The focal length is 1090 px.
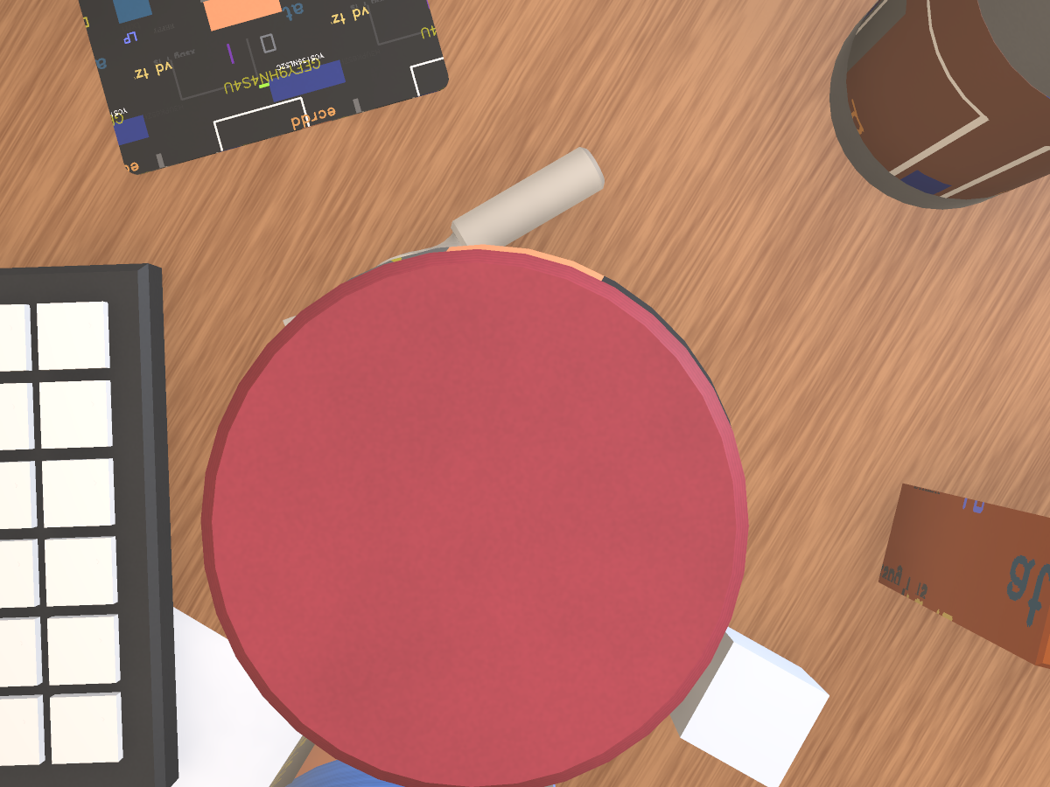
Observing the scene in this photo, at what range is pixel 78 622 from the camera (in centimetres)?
26.3

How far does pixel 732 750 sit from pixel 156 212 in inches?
7.67

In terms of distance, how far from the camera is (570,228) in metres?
0.280

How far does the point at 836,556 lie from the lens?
28.0 centimetres

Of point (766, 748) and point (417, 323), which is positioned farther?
point (766, 748)

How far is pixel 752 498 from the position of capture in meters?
0.280

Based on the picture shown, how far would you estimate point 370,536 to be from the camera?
139 mm

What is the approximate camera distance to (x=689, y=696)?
0.264 m

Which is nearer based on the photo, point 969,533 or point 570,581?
point 570,581

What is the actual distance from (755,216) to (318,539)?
6.95 inches

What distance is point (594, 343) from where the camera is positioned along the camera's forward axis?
0.456 ft

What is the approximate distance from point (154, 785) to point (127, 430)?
0.087 metres

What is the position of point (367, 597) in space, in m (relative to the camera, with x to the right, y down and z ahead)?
(-0.020, 0.026, 0.139)

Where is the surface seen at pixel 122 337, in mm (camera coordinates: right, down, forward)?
(-98, -14, 266)

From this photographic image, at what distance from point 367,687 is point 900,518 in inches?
6.97

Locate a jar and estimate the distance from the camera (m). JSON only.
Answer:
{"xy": [475, 519], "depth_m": 0.139}

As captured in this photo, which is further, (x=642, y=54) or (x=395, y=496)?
(x=642, y=54)

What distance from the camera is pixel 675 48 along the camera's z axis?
28.0 centimetres
